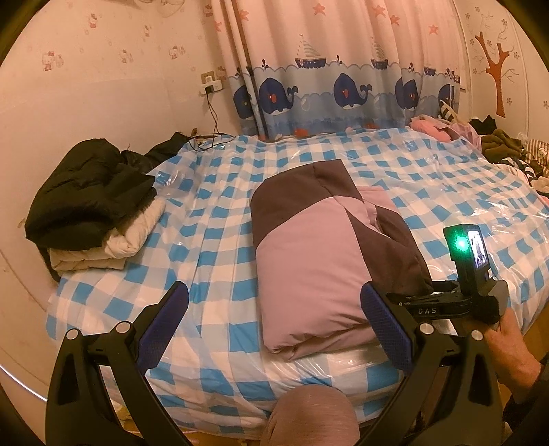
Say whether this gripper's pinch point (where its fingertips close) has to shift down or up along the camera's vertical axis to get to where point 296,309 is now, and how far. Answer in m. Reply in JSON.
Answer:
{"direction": "down", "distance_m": 0.072}

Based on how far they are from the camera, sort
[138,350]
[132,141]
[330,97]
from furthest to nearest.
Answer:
[330,97] → [132,141] → [138,350]

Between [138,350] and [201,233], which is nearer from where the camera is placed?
[138,350]

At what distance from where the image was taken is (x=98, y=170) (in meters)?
0.35

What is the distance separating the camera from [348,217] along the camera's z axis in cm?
31.2

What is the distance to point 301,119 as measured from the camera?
1.12m

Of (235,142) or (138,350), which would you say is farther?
(235,142)

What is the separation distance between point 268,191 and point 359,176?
461 mm

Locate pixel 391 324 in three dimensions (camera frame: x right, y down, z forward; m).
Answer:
(0.052, 0.044, 0.075)

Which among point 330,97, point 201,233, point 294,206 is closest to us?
point 294,206

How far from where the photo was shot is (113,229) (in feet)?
1.28

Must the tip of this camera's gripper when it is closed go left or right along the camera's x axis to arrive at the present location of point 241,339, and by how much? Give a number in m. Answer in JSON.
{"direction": "left", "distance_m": 0.054}

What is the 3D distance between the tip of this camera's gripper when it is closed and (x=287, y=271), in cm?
16.3

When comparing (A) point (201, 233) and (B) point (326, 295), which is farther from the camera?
(A) point (201, 233)

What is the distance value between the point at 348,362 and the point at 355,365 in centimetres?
1.2

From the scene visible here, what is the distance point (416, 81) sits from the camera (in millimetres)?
927

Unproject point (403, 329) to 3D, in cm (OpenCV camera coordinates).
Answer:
(5.3, 4.3, 6.7)

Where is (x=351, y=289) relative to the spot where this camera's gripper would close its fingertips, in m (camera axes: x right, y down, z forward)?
(0.095, 0.045, 0.106)

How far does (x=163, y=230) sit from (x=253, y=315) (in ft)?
1.22

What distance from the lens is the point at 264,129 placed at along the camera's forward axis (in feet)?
3.83

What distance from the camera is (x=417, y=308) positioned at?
185 mm

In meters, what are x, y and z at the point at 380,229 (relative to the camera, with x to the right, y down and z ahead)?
(0.191, 0.010, 0.342)

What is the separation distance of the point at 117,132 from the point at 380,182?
112.6 centimetres

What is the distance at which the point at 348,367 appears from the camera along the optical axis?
0.25 metres

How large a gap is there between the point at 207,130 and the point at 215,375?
1381mm

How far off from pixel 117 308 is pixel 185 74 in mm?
1392

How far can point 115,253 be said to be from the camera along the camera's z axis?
1.211 feet
